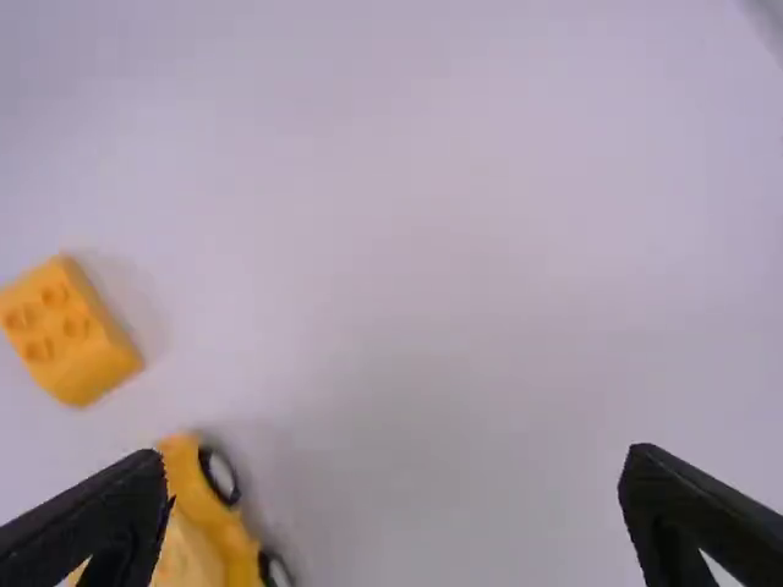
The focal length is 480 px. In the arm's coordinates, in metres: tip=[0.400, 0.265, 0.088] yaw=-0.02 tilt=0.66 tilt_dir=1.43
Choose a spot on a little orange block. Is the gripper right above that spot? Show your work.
Little orange block: at (74, 336)
Where the gripper would land: (373, 431)
Offset right in the image ≈ -0.121 m
Offset up in the image ≈ 0.040 m
Image right, in the arm's axes = (cos(yaw), sin(yaw)) = (cos(-0.02), sin(-0.02)) = (1.000, -0.020)
Image up, in the arm's axes = (-sin(yaw), cos(yaw)) = (0.020, 1.000)
Move = offset right · image right + offset up · image up = -0.121 · (1.000, -0.020) + 0.040 · (0.020, 1.000) = (-0.120, 0.042) m
Goal = tip + move = (0.400, 0.265) + (-0.120, 0.042) = (0.280, 0.307) m
Distance to move = √((-0.120)² + 0.042²) = 0.127 m
Lined up (within 0.02 m)? 0.127 ≥ 0.02, so no
